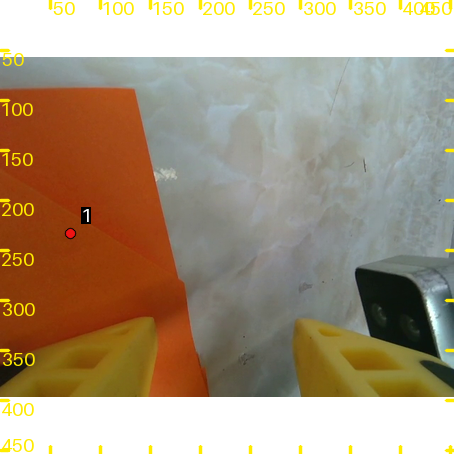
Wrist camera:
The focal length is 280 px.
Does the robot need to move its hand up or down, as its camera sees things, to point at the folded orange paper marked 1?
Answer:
Up.
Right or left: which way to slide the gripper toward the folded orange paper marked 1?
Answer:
Left.
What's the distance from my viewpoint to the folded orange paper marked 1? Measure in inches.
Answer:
Approx. 2.8 in.
